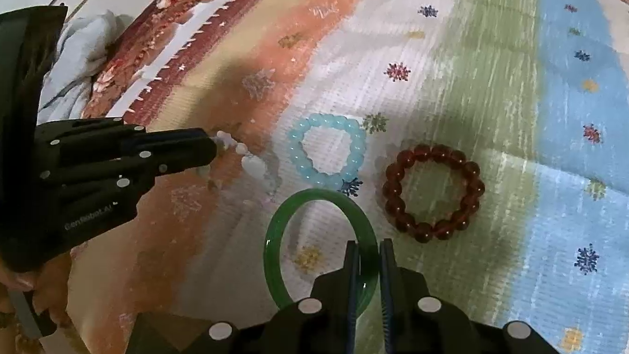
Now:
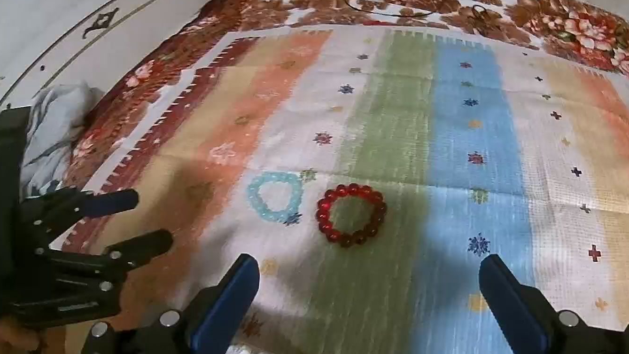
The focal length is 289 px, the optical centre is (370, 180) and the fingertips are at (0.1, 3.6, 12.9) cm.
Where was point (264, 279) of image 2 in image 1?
[303, 277]
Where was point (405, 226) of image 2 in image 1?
[505, 219]
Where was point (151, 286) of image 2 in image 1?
[156, 264]
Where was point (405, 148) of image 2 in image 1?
[508, 102]
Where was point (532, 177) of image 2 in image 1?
out of view
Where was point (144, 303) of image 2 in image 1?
[148, 286]
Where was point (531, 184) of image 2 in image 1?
out of view
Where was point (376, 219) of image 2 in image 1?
[469, 205]
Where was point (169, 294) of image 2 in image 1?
[177, 278]
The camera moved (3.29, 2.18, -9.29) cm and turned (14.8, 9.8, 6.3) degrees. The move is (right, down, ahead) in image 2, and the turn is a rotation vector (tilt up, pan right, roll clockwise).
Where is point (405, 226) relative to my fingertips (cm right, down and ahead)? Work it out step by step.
Same point in image 1: (505, 219)
Lens distortion: too large to triangulate
Depth ≈ 27.8 cm
Right of the camera = (x − centre x) × depth / focal length = (405 − 370) × 27.8 / 289 = 3.4 cm
Down from the camera = (y − centre y) × depth / focal length = (226 − 180) × 27.8 / 289 = 4.4 cm
From the fingertips = (right, down, depth) − fingertips = (3.4, 4.4, 27.8) − (0.1, 3.6, 12.9) = (3.3, 0.8, 14.9) cm
Between the fingers? no
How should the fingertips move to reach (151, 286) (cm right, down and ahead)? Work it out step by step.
Same point in image 1: (156, 264)
Lens distortion: large, but it has little effect on this depth
Without the rotation = (156, 264) rotated by (-14.8, -9.8, -6.3) degrees = (44, 415)
Shift in y = 415 − 286 = 129 px
Pixels from centre = 415 − 180 = 235 px
Depth = (focal length × move down − pixels from centre × move ahead) / shift = (289 × 2.18 − 235 × (-9.29)) / 129 = (630.02 − (-2183.15)) / 129 = 2813.17 / 129 = 21.8 cm
Right of the camera ≈ -22.6 cm
Down from the camera ≈ 10.9 cm
From the fingertips = (right, down, depth) − fingertips = (-22.6, 10.9, 21.8) − (0.1, 3.6, 12.9) = (-22.7, 7.3, 8.9) cm
Between the fingers? no
